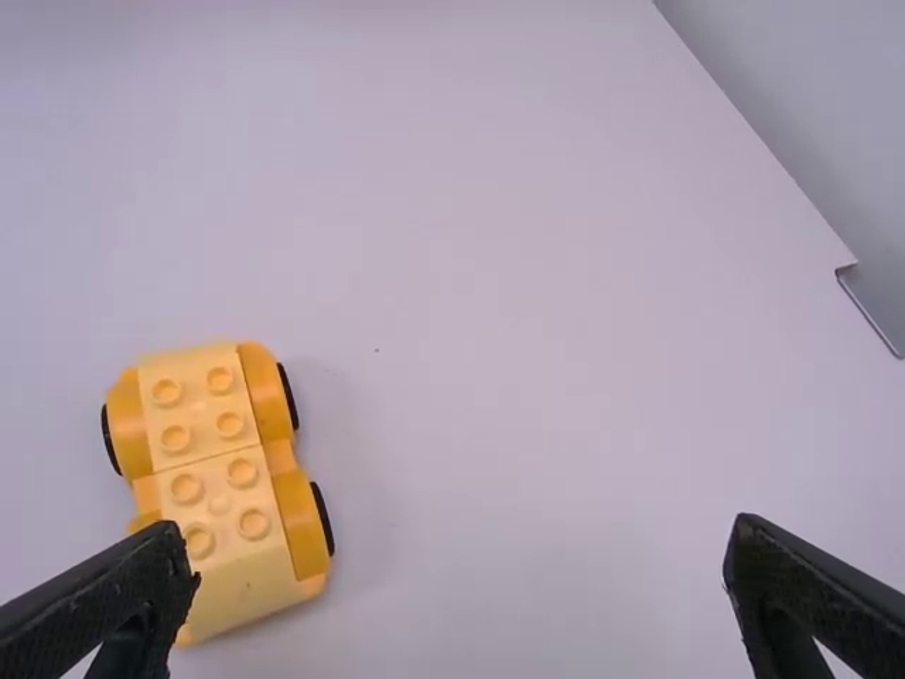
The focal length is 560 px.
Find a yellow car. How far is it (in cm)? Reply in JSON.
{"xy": [219, 488], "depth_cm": 16.6}
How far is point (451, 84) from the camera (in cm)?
34.5
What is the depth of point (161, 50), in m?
0.30
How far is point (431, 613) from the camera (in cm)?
20.0
